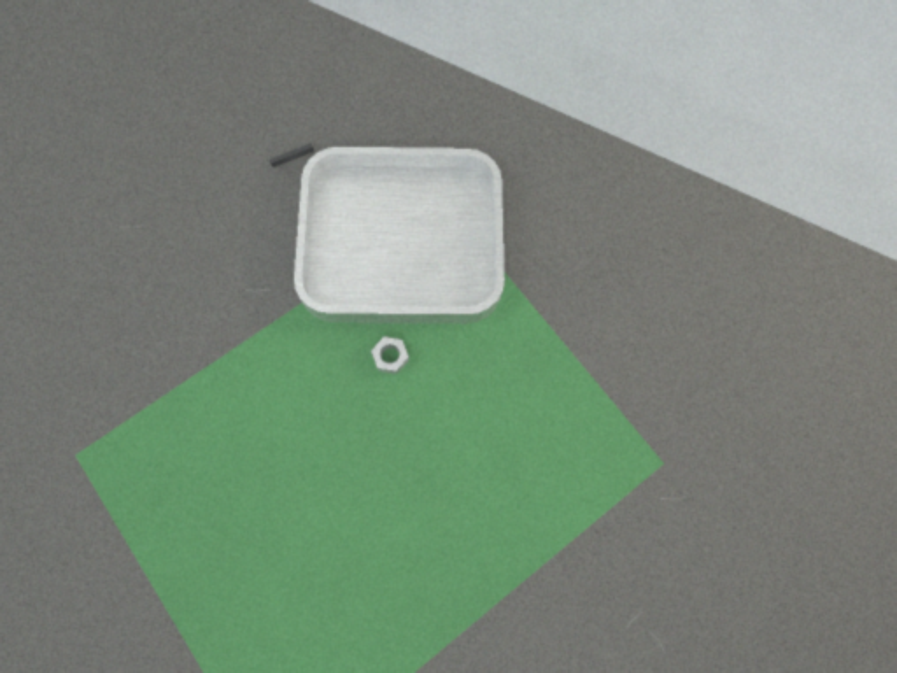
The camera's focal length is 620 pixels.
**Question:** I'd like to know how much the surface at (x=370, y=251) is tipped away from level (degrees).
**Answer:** 0 deg

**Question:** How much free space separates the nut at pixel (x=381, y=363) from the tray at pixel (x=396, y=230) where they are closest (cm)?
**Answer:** 1.6 centimetres

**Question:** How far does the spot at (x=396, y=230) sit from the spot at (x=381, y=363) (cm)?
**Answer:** 12.0 centimetres

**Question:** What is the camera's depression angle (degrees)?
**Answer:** 74 deg

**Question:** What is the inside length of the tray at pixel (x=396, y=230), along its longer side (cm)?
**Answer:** 15.7 centimetres

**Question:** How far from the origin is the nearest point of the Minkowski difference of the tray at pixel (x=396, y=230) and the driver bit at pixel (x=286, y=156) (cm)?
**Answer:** 1.8 centimetres

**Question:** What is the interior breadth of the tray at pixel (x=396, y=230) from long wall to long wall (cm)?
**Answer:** 13.8 centimetres

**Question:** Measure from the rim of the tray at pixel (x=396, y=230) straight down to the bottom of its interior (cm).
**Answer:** 2.0 centimetres

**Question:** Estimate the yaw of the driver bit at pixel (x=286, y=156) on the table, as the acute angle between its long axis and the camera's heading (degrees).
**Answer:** 60 deg

